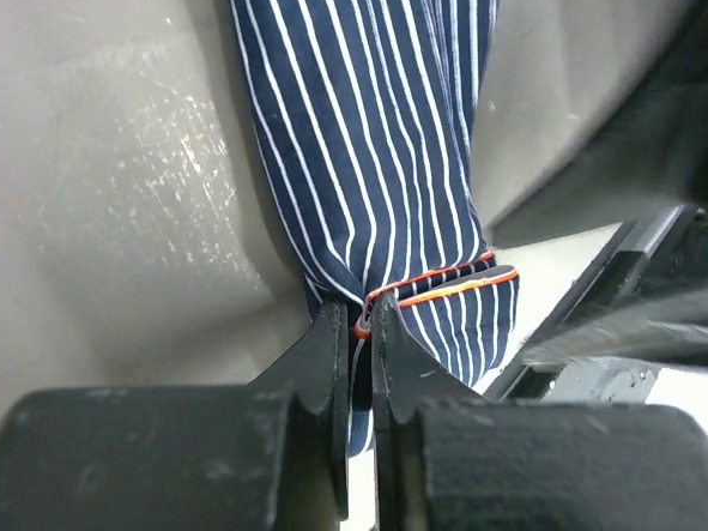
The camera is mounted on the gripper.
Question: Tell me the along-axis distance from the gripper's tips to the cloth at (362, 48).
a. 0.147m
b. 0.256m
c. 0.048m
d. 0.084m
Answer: c

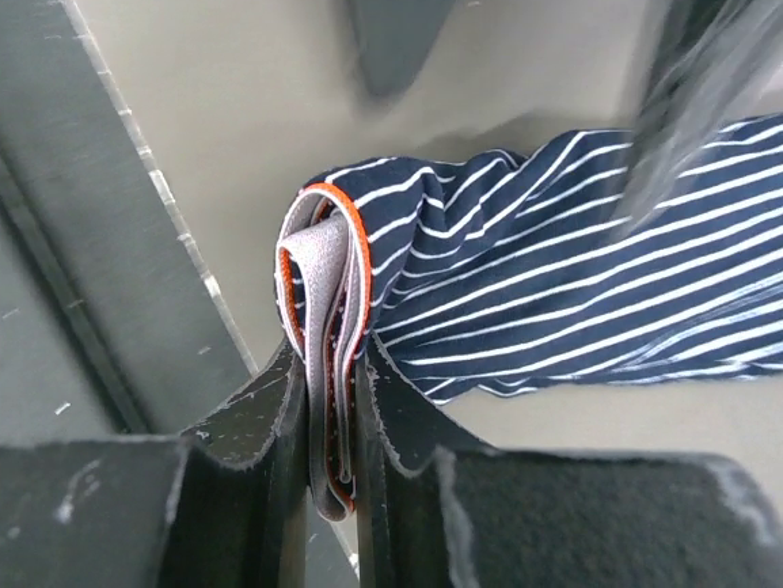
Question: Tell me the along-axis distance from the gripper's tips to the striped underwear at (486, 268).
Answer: 0.012m

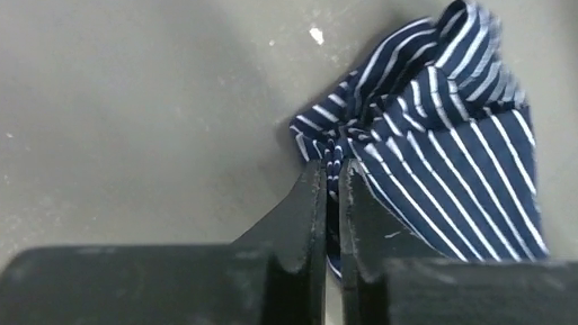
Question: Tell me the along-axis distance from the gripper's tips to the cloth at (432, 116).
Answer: 0.021m

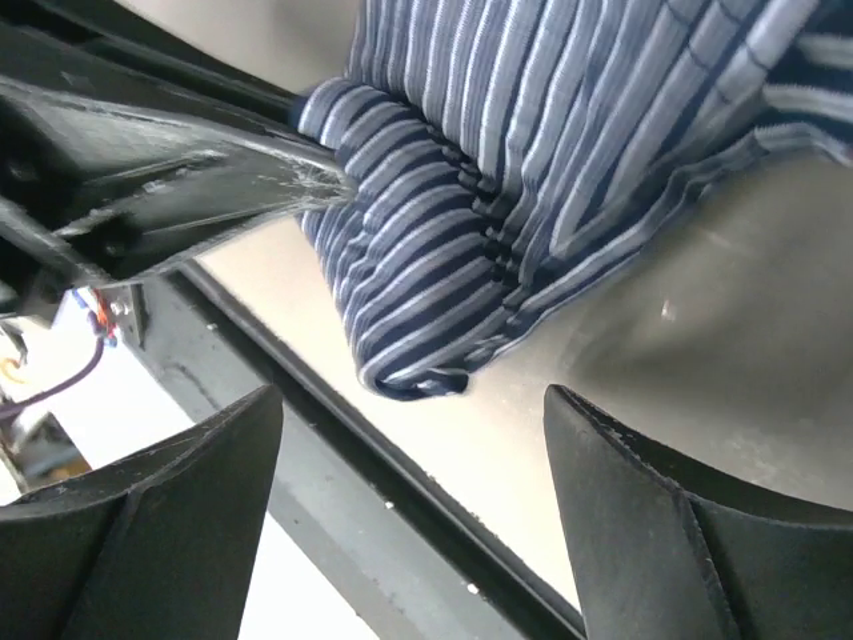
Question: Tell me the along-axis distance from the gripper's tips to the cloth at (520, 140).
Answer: 0.021m

